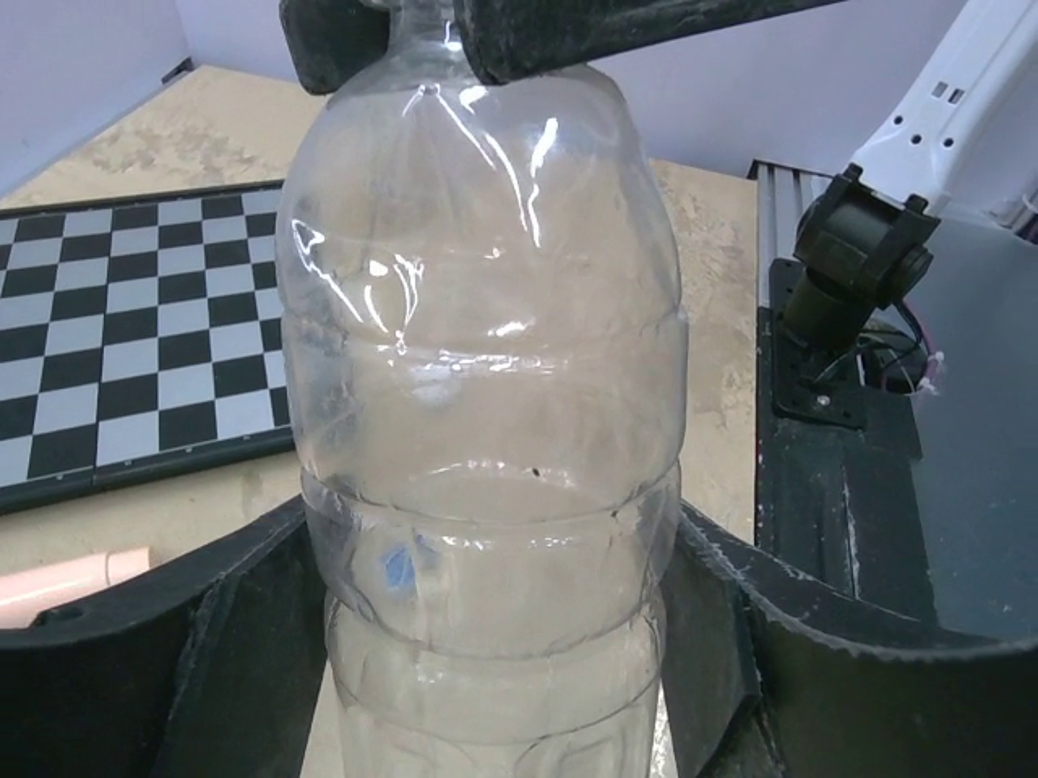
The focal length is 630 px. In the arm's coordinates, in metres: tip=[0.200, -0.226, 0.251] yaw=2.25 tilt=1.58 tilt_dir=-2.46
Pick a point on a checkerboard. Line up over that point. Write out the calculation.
Checkerboard: pixel (141, 365)
Spot straight below the gripper: (494, 498)
Error right in the image ≈ -0.253 m
Error up in the image ≈ 0.230 m
Image right, in the arm's axes = (cos(yaw), sin(yaw)) = (cos(2.25), sin(2.25)) = (-0.628, 0.778)
Image up, in the arm's axes = (-sin(yaw), cos(yaw)) = (-0.778, -0.628)
Move = error right × image right + error up × image up = -0.253 × (-0.628, 0.778) + 0.230 × (-0.778, -0.628) = (-0.020, -0.341) m
Target = tip + move = (0.200, -0.226) + (-0.020, -0.341) = (0.180, -0.567) m
Distance to move = √((-0.020)² + (-0.341)²) = 0.342 m
Already lined up (within 0.02 m)? 0.342 ≥ 0.02, so no
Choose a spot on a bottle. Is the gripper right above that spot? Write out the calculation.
Bottle: pixel (484, 328)
Spot straight below the gripper: (494, 498)
Error right in the image ≈ -0.001 m
Error up in the image ≈ -0.021 m, after correcting for the viewing angle (in raw pixels, the point is above the landing spot)
Image right, in the arm's axes = (cos(yaw), sin(yaw)) = (cos(2.25), sin(2.25)) = (-0.628, 0.778)
Image up, in the arm's axes = (-sin(yaw), cos(yaw)) = (-0.778, -0.628)
Move = error right × image right + error up × image up = -0.001 × (-0.628, 0.778) + (-0.021) × (-0.778, -0.628) = (0.017, 0.012) m
Target = tip + move = (0.200, -0.226) + (0.017, 0.012) = (0.217, -0.214) m
Distance to move = √(0.017² + 0.012²) = 0.021 m
Lined up (within 0.02 m)? 0.021 ≥ 0.02, so no
